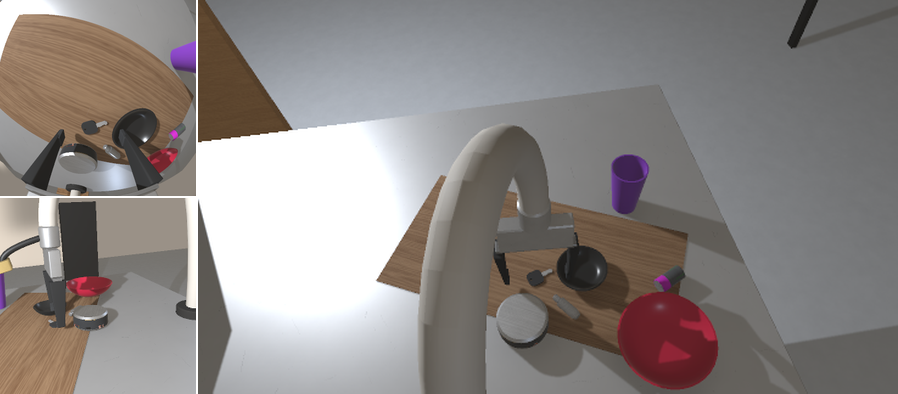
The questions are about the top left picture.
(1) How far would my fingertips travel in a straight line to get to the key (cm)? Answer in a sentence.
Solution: Right now, the key is 1.5 cm from the gripper tips.
